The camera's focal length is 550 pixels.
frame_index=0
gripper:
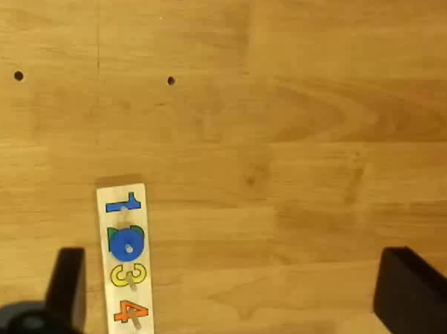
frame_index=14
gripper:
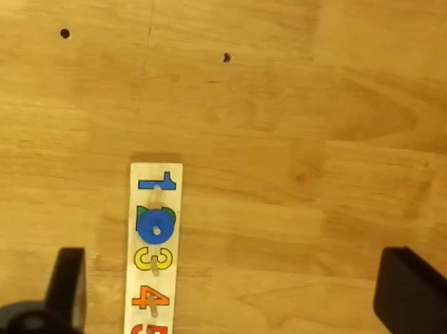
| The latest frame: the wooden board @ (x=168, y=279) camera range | 590mm. |
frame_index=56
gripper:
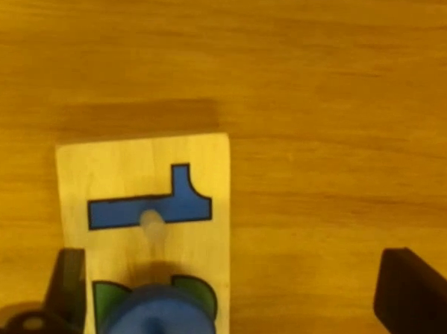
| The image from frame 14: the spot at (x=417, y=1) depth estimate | 599mm. |
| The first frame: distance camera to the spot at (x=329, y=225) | 697mm. |
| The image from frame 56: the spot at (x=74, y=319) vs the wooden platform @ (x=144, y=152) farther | The wooden platform @ (x=144, y=152). |
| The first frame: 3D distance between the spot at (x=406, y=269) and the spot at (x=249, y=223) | 505mm. |
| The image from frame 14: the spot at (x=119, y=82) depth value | 542mm. |
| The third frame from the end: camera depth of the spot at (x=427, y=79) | 710mm. |
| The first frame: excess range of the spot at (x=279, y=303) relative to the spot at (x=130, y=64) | 119mm. |
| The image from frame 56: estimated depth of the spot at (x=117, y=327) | 165mm. |
